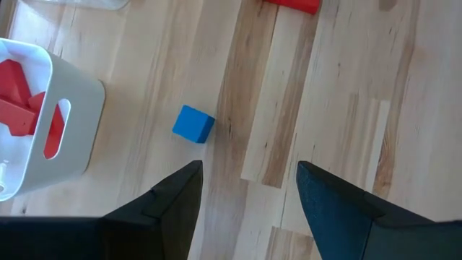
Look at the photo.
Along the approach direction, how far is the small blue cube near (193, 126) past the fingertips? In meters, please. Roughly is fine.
Counting only the direction the gripper points, the small blue cube near (193, 126) is ahead of the jaw tips by 0.13 m.
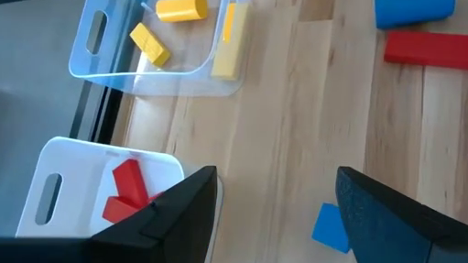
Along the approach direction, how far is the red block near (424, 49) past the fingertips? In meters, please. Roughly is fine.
Counting only the direction the gripper points, the red block near (424, 49) is ahead of the jaw tips by 0.17 m.
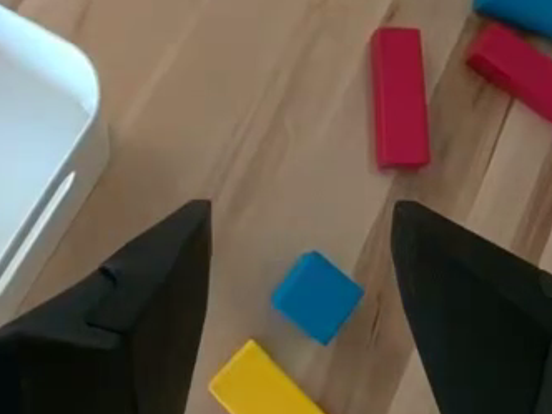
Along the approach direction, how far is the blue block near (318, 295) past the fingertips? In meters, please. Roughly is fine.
Counting only the direction the gripper points, the blue block near (318, 295) is ahead of the jaw tips by 0.11 m.
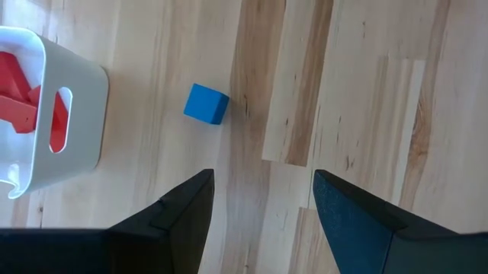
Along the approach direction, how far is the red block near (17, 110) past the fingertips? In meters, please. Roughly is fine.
Counting only the direction the gripper points, the red block near (17, 110) is ahead of the jaw tips by 0.15 m.
